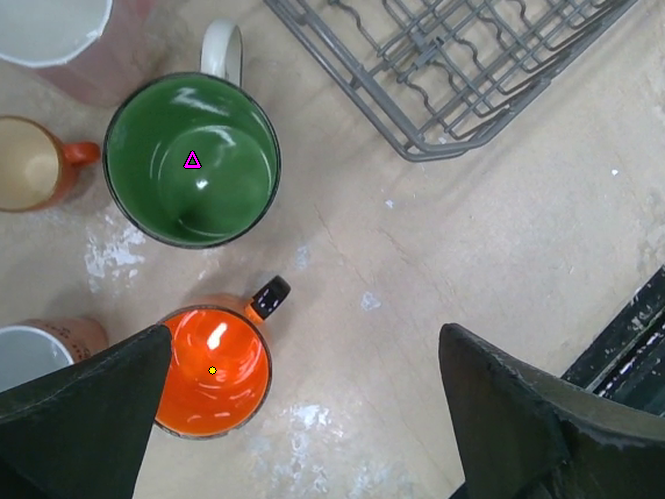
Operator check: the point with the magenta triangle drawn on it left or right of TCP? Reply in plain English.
From what I can see, left.
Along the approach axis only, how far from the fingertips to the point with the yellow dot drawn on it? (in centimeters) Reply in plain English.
10.4 cm from the fingertips.
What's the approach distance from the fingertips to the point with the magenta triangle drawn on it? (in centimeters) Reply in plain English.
About 22.0 cm along the axis.
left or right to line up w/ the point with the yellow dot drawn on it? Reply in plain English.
Left.
